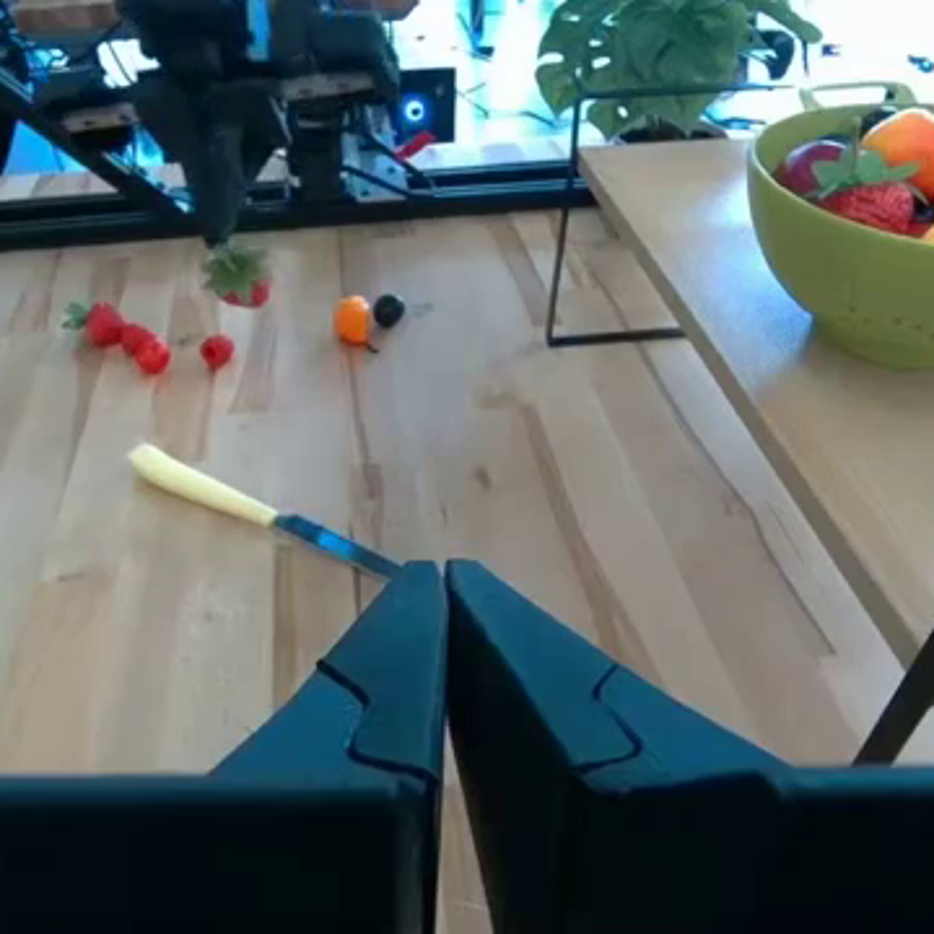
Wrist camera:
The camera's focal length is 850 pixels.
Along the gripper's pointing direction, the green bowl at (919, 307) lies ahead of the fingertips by 0.199 m.
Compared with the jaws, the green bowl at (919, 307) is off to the right.
